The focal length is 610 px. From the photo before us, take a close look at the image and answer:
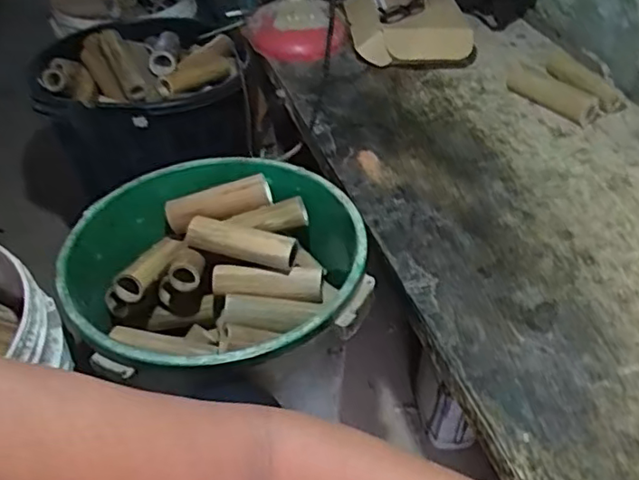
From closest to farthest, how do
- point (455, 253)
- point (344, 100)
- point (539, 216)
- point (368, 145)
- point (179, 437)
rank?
point (179, 437)
point (455, 253)
point (539, 216)
point (368, 145)
point (344, 100)

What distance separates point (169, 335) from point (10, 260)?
307 mm

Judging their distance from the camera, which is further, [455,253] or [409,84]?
[409,84]

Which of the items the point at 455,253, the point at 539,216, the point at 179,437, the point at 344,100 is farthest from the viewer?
the point at 344,100

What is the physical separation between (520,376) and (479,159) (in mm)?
467

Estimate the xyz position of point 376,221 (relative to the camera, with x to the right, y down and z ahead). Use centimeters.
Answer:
(9.1, -2.9, 95.6)

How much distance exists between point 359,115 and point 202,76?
406 millimetres

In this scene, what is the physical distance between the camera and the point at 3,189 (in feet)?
5.84

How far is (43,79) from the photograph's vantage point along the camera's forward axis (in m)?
1.32

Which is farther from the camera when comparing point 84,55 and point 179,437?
point 84,55

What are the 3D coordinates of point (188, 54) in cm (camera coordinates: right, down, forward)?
(-30.2, -42.8, 140.0)

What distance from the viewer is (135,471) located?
311 millimetres

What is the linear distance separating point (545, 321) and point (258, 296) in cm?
43.9

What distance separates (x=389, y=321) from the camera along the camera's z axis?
58.37 inches

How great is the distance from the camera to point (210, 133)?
1.29 metres

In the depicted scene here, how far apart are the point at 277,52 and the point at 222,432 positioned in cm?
117.9

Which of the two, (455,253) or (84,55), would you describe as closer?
(455,253)

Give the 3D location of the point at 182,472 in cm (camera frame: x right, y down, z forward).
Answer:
(-7.4, 12.6, 32.8)

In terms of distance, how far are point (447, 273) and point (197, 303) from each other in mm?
436

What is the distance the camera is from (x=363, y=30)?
1.30 meters

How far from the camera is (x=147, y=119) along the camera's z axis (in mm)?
1246

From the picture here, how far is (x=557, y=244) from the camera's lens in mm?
915

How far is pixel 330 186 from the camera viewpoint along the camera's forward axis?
3.370ft
